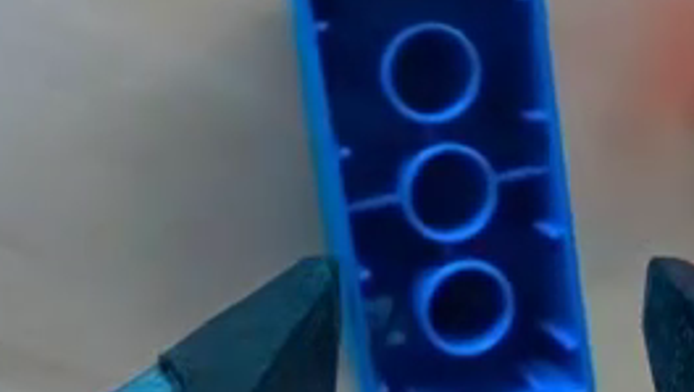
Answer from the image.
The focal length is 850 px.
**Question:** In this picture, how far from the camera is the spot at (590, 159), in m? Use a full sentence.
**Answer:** The distance from the camera to the spot at (590, 159) is 0.135 meters.

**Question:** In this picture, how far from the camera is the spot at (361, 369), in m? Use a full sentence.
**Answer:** The distance from the camera to the spot at (361, 369) is 0.117 meters.

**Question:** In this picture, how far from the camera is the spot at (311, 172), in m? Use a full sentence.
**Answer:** The distance from the camera to the spot at (311, 172) is 0.130 meters.

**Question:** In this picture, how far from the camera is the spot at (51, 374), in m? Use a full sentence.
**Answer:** The distance from the camera to the spot at (51, 374) is 0.130 meters.

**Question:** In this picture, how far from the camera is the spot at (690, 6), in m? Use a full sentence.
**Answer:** The distance from the camera to the spot at (690, 6) is 0.133 meters.

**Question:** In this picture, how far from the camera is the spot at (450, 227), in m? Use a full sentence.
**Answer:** The distance from the camera to the spot at (450, 227) is 0.116 meters.

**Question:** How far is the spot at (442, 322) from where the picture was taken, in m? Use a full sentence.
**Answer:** The camera is separated from the spot at (442, 322) by 0.120 meters.

